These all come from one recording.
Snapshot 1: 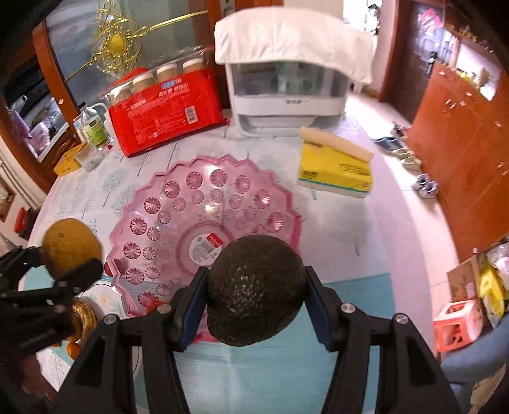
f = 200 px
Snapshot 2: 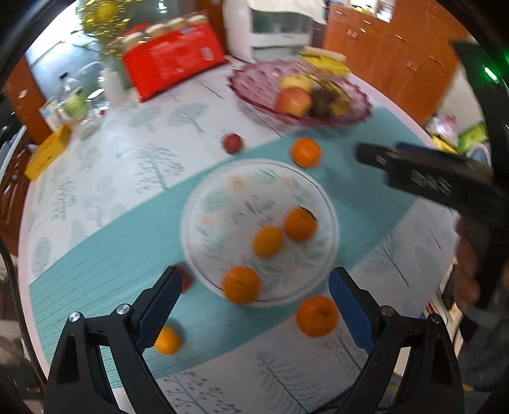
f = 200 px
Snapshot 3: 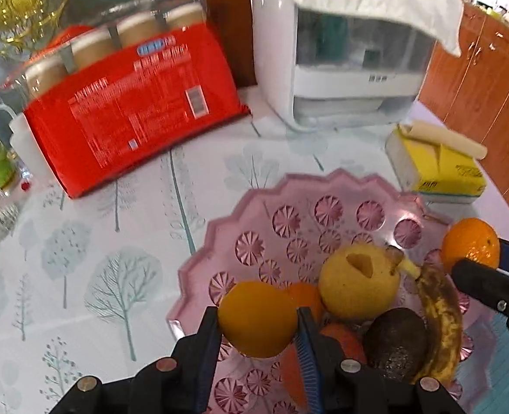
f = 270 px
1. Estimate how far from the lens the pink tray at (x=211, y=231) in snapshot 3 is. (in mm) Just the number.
209
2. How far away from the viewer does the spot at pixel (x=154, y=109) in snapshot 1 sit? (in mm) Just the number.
368
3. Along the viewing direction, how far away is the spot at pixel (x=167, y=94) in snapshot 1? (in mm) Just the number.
356
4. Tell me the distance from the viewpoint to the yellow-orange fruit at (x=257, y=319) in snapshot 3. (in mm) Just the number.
96
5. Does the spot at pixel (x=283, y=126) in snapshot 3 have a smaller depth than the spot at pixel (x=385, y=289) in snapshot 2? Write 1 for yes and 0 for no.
0
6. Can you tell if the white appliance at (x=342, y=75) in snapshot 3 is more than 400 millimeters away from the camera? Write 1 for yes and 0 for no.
0
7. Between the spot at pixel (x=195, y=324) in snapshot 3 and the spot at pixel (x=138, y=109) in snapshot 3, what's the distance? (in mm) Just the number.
268
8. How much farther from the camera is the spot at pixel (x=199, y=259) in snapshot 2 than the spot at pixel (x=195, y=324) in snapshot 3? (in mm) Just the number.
52
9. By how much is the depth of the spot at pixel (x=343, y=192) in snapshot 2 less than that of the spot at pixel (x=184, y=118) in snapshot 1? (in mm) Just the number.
138
